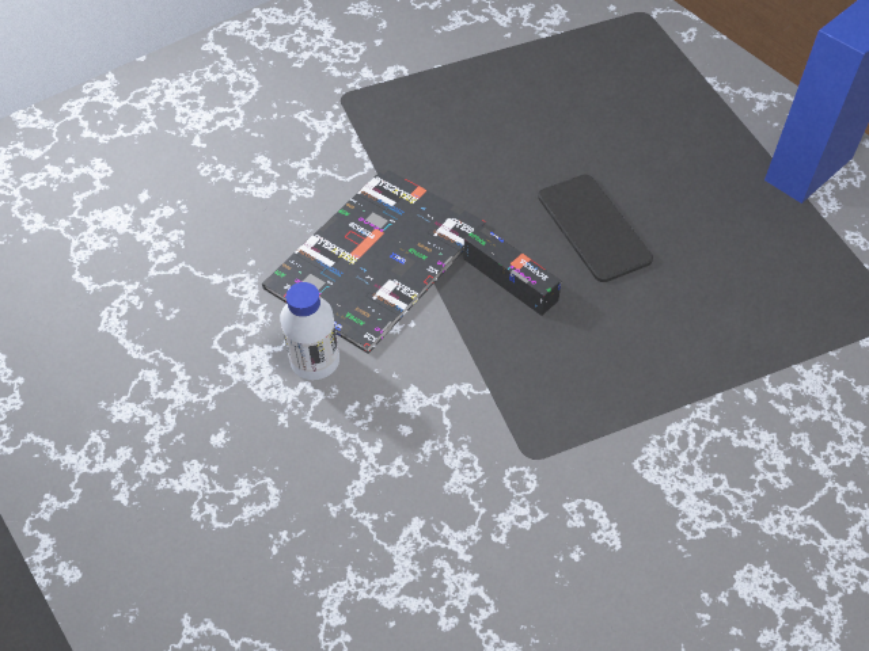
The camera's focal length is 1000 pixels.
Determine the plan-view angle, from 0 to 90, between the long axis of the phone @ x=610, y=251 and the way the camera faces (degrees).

24°

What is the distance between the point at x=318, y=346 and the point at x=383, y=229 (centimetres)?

19.5 centimeters

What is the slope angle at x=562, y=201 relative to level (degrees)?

0°

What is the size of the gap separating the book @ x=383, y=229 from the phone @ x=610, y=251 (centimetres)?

7.1 centimeters

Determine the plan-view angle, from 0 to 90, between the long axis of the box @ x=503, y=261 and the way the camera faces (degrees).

45°

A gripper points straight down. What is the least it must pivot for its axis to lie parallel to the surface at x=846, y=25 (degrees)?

90°

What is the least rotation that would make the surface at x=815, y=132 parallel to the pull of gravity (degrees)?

0°

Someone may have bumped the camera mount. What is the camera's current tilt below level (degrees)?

54°

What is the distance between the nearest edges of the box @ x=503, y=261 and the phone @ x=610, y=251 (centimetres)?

4.9 centimeters

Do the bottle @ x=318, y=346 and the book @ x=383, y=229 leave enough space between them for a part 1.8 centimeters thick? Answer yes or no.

No

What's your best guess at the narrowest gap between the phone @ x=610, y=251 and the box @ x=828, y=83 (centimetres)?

17.5 centimeters

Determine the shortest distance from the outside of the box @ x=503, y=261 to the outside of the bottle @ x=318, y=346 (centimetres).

17.1 centimeters

